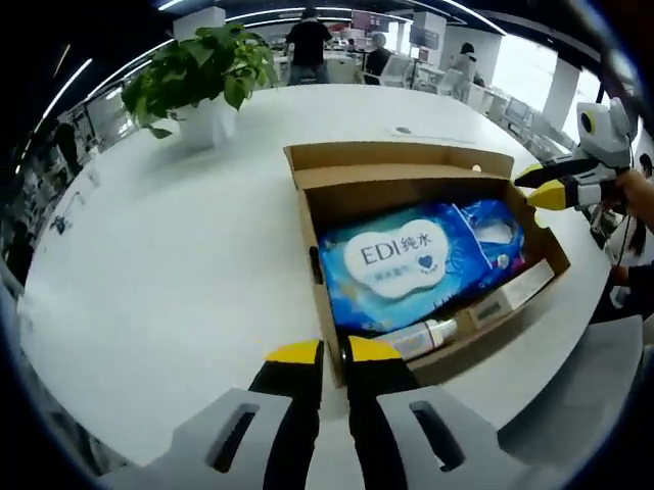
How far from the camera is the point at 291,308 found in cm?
20.7

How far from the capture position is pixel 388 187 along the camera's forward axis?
0.656ft

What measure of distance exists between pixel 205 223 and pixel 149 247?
10.9cm

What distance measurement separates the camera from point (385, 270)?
0.196 metres

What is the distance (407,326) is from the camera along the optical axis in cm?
17.7

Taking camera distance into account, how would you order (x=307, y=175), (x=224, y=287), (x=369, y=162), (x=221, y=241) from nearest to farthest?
(x=224, y=287)
(x=221, y=241)
(x=307, y=175)
(x=369, y=162)

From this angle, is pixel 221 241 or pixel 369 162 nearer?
pixel 221 241

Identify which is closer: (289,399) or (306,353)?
(289,399)

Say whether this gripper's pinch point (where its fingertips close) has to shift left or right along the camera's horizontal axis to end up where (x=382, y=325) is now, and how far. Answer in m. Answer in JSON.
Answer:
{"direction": "right", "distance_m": 0.044}

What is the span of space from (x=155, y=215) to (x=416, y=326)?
41.8cm

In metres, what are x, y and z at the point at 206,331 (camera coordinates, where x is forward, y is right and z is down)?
(0.183, -0.133, 0.091)

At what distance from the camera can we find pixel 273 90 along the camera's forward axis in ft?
2.415

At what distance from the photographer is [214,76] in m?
0.262

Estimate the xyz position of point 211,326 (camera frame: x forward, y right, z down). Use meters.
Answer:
(0.187, -0.130, 0.086)

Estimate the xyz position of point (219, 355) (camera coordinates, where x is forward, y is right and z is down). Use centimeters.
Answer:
(17.0, -11.4, 11.1)

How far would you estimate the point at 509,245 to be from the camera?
0.634ft

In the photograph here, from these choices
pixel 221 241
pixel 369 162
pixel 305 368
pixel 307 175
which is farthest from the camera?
pixel 369 162

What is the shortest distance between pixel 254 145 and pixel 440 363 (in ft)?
1.607

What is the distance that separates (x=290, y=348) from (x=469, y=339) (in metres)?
0.123

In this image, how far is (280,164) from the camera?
1.169ft

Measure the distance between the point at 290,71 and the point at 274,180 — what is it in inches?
102.51

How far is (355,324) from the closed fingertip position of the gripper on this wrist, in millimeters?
51

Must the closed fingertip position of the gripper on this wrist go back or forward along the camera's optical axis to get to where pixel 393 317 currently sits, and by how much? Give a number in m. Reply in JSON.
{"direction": "forward", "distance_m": 0.055}

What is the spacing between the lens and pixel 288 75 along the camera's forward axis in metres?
2.064

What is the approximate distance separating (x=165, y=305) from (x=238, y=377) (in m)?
0.129

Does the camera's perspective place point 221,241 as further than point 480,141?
No

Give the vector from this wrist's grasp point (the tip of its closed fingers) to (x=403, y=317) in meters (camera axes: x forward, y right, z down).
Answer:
(0.055, 0.063, 0.016)
